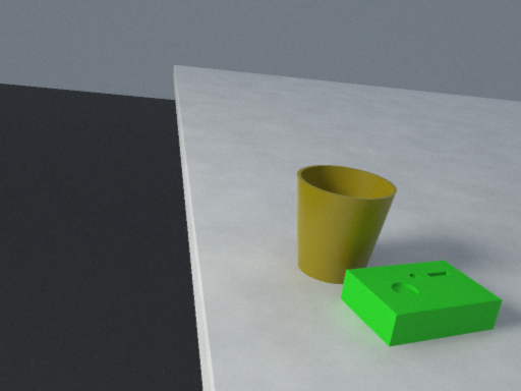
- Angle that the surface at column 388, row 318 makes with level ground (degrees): 90 degrees
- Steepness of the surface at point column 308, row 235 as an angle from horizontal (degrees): 81 degrees
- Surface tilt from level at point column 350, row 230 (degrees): 81 degrees
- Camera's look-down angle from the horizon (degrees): 20 degrees
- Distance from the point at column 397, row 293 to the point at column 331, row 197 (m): 0.085 m
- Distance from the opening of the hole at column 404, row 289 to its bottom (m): 0.003 m
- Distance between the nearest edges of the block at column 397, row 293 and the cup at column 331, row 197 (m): 0.016 m
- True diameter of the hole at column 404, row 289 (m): 0.020 m
